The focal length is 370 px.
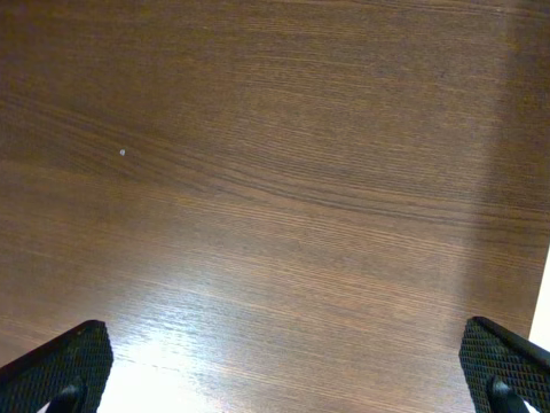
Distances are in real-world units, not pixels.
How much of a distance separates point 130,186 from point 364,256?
23.1 cm

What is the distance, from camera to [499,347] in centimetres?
7.8

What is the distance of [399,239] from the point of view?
1.016 feet

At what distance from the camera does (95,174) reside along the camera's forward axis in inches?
14.63

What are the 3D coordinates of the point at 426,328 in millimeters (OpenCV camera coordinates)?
(131, 106, 316)

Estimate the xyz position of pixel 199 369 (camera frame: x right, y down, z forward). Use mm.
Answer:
(-76, 165, 378)

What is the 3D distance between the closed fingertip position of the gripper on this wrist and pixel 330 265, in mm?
238

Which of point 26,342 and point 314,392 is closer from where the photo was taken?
point 314,392

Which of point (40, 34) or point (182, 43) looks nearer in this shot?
point (182, 43)

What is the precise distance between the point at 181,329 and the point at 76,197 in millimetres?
170

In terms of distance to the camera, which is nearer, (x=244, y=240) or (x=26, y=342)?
(x=244, y=240)

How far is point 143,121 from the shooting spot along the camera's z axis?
1.148ft

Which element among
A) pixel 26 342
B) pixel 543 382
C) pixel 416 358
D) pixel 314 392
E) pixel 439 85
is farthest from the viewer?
pixel 26 342

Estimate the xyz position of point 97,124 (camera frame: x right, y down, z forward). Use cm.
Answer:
(-17.0, -7.9, 36.3)

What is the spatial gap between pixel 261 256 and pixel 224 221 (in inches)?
1.85

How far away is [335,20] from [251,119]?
0.10 meters

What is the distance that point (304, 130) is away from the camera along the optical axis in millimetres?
315

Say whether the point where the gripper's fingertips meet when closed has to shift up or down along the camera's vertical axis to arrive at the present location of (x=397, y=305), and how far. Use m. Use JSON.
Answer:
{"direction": "down", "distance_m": 0.052}

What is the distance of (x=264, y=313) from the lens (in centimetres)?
35.1

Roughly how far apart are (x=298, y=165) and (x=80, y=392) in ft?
0.84

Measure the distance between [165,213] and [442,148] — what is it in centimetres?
25.3

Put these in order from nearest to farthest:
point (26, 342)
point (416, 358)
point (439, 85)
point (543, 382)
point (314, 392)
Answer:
point (543, 382)
point (439, 85)
point (416, 358)
point (314, 392)
point (26, 342)

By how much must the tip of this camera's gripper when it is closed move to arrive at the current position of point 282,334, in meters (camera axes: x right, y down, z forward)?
(0.005, 0.086, 0.254)

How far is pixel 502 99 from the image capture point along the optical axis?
27.5cm

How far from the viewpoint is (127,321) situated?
1.281ft

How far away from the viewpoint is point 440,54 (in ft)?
0.92

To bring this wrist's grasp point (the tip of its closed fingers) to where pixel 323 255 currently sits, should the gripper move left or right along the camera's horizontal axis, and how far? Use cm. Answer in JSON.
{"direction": "right", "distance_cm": 4.1}
